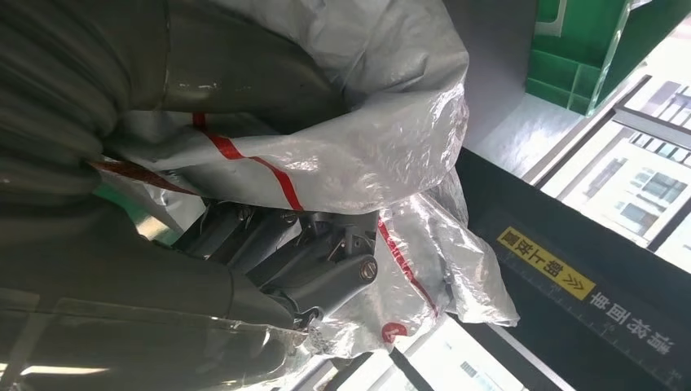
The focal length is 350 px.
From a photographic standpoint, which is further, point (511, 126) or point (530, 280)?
point (511, 126)

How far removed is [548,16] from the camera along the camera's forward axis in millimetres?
399

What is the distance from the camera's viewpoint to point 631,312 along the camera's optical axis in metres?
0.295

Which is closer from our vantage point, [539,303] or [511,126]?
[539,303]

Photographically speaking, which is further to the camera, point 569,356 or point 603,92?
point 603,92

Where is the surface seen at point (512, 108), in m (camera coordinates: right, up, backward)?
(0.242, 0.131, -0.500)

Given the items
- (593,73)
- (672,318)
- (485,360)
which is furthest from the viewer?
(485,360)

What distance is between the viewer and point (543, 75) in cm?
45.8

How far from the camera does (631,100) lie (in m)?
4.333

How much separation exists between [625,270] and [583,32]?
26.3 centimetres

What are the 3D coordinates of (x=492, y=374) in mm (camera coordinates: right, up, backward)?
(1124, -1323, -2641)

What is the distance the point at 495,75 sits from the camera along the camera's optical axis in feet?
1.370

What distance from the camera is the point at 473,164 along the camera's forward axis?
41.7 cm

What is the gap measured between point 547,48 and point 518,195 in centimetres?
19.8

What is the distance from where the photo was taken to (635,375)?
275 mm

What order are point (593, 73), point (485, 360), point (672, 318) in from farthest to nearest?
point (485, 360)
point (593, 73)
point (672, 318)

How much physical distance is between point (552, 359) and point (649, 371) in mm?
65

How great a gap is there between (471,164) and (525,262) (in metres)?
0.131

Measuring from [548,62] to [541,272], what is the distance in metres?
0.274

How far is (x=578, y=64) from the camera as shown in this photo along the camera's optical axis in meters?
0.419

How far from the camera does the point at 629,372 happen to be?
277 mm

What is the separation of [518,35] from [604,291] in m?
0.288

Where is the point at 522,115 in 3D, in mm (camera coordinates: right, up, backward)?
(275, 131, -537)
